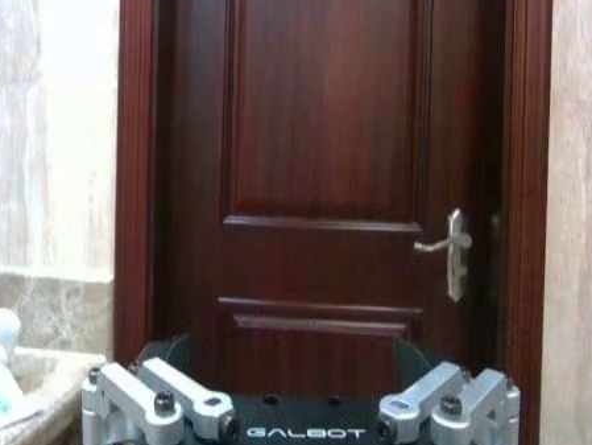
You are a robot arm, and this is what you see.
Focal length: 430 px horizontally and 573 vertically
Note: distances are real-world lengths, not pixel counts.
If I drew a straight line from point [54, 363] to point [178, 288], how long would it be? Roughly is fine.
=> roughly 27 centimeters
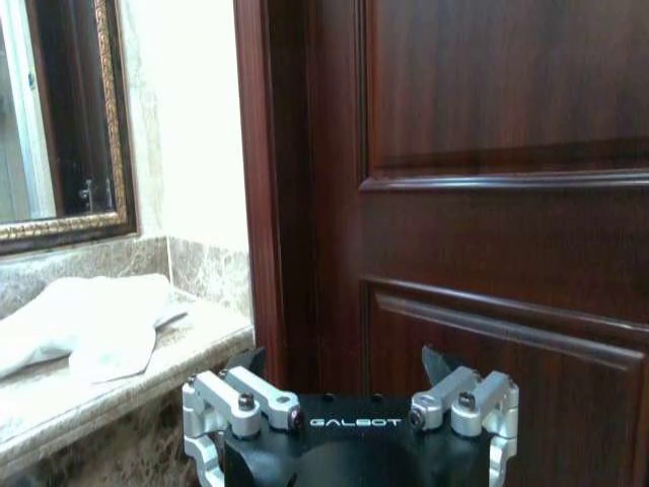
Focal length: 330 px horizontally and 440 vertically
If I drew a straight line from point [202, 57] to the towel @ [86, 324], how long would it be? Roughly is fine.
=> roughly 50 centimeters
